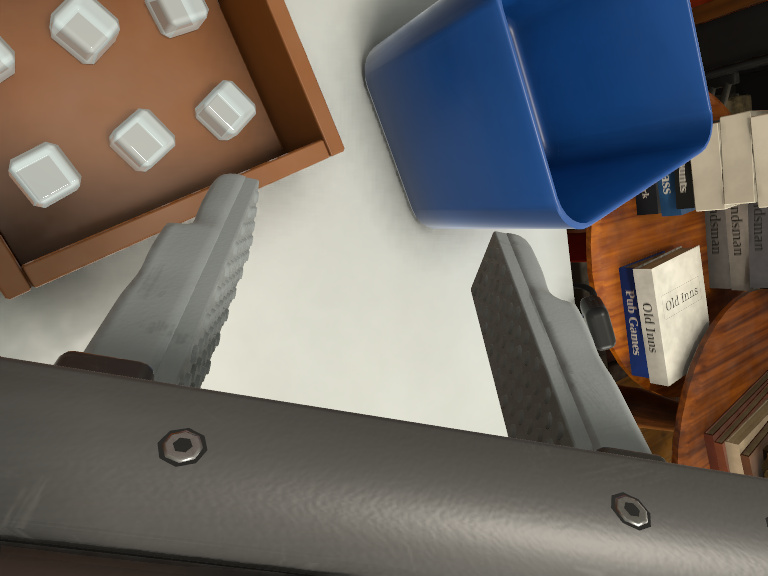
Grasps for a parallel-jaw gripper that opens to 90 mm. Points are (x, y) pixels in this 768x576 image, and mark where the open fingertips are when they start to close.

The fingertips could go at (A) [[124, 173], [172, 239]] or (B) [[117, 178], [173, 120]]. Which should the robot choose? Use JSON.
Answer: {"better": "B", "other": "finger_hits_object"}

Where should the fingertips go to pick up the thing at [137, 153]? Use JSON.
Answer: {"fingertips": [[104, 110], [174, 173]]}

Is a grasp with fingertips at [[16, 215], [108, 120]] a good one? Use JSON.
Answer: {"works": false, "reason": "blocked"}

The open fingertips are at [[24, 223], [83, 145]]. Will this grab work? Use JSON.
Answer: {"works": true}

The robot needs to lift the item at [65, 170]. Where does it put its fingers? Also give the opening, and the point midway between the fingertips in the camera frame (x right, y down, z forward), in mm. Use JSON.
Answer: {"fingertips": [[1, 202], [85, 154]], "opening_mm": 50, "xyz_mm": [-187, -61, 311]}

